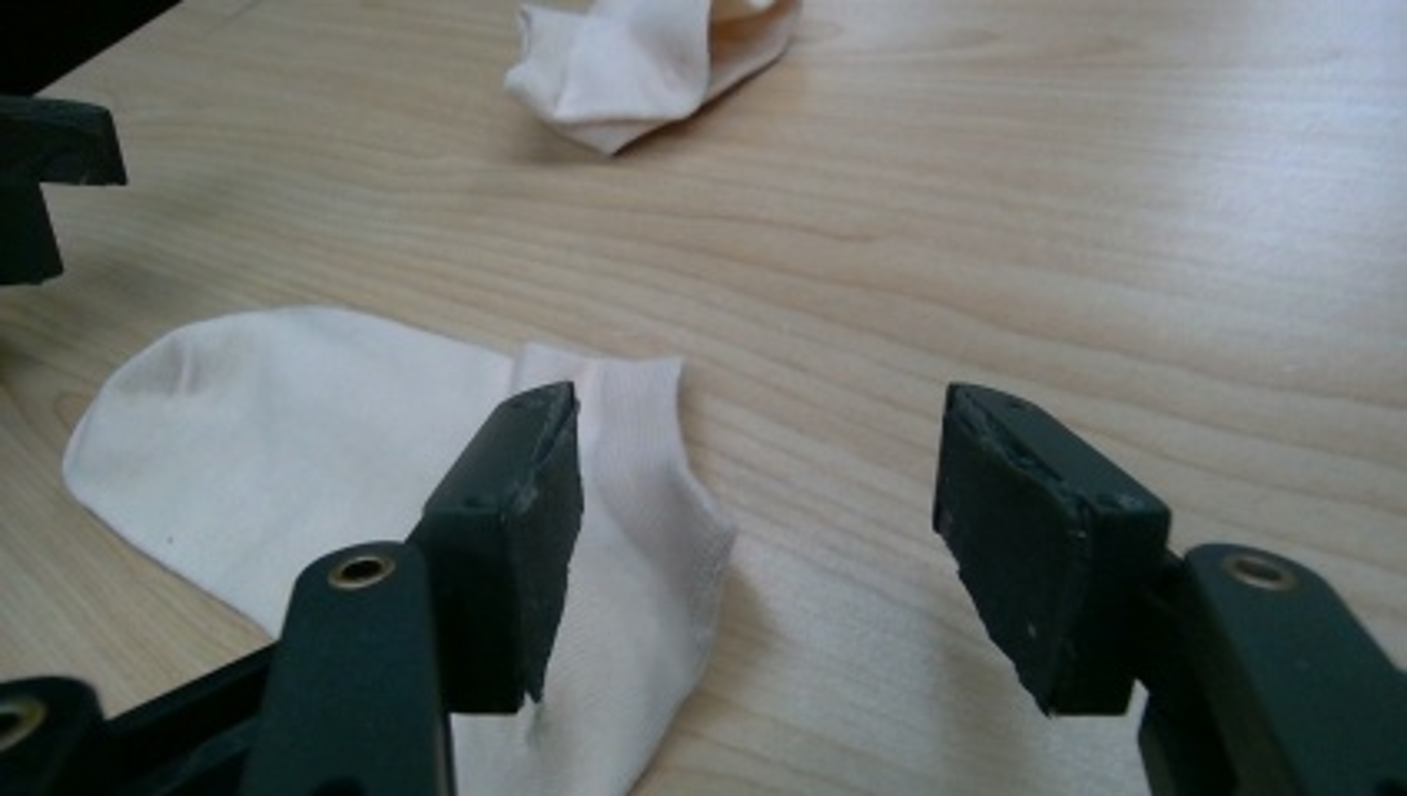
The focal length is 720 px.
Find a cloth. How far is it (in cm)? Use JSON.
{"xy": [622, 67], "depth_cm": 22.2}
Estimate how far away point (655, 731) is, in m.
0.12
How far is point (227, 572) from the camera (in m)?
0.16
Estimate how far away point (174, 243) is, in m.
0.26
